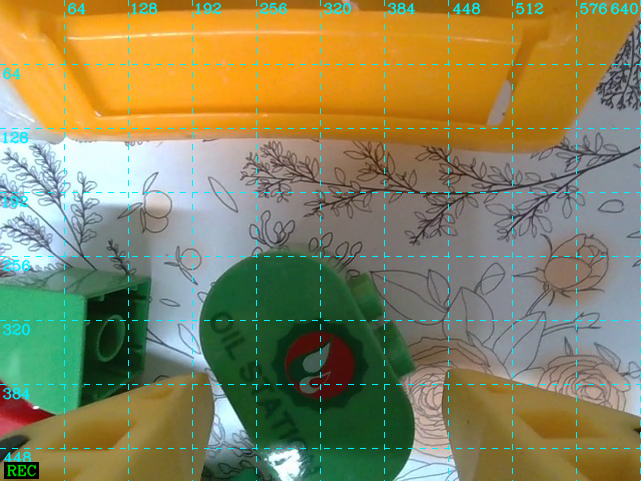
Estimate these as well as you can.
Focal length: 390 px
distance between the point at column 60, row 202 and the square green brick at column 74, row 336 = 5.4 centimeters
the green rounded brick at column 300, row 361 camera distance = 9.0 centimeters
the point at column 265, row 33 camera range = 7.4 centimeters
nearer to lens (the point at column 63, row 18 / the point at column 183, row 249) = the point at column 63, row 18
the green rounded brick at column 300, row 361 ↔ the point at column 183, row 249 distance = 5.8 centimeters
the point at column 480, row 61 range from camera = 7.5 centimeters
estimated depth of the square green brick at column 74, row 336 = 9.5 centimeters
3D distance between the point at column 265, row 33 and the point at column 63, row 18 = 4.0 centimeters
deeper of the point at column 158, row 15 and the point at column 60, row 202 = the point at column 60, row 202
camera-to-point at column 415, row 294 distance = 11.9 centimeters
